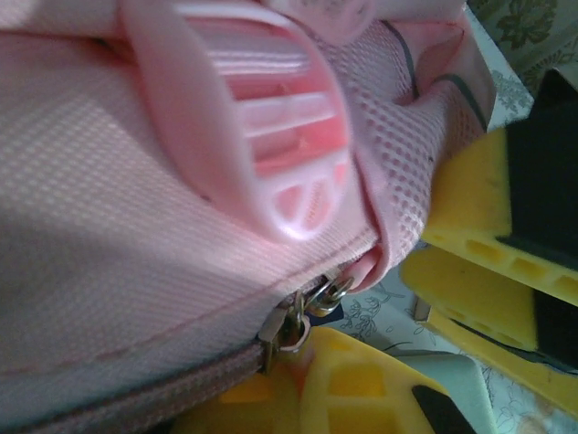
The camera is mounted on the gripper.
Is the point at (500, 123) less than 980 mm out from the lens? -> Yes
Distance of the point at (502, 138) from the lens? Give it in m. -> About 0.097 m
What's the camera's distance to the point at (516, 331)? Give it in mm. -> About 146 mm
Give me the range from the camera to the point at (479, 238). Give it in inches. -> About 3.5 in
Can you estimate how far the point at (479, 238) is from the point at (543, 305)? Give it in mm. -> About 89 mm
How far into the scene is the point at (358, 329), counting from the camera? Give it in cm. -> About 24.0 cm
